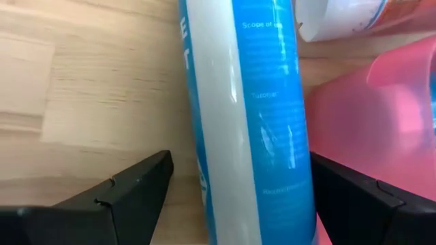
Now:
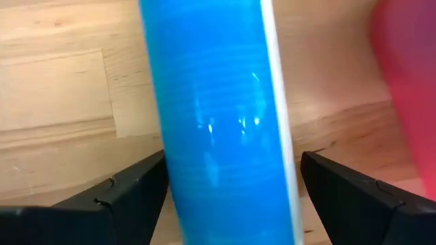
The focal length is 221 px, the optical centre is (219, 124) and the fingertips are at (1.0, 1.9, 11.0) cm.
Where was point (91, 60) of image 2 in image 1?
[38, 51]
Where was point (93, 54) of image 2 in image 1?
[43, 47]
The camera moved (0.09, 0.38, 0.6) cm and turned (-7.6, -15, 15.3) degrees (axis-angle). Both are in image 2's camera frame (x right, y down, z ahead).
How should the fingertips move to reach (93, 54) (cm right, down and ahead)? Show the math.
Same point in image 1: (43, 47)
Lens distortion: small
Corrected for the turn = (43, 47) rotated by (7.6, 15, -15.3) degrees = (103, 65)
Parallax in y = 65 - 54 = 11 px
Pixels from centre = 65 - 124 = -59 px
Depth = (focal length * move down - pixels from centre * move ahead) / parallax = (221 * 0.38 - (-59) * 0.6) / 11 = (83.98 - (-35.4)) / 11 = 119.38 / 11 = 10.9 cm
Right of the camera = (x - centre x) * depth / focal length = (93 - 219) * 10.9 / 221 = -6.2 cm
Down from the camera = (y - centre y) * depth / focal length = (54 - 124) * 10.9 / 221 = -3.5 cm
From the fingertips = (right, down, depth) - fingertips = (-6.2, -3.5, 10.9) - (1.0, 1.9, 11.0) = (-7.2, -5.4, -0.1) cm
Between the fingers? no
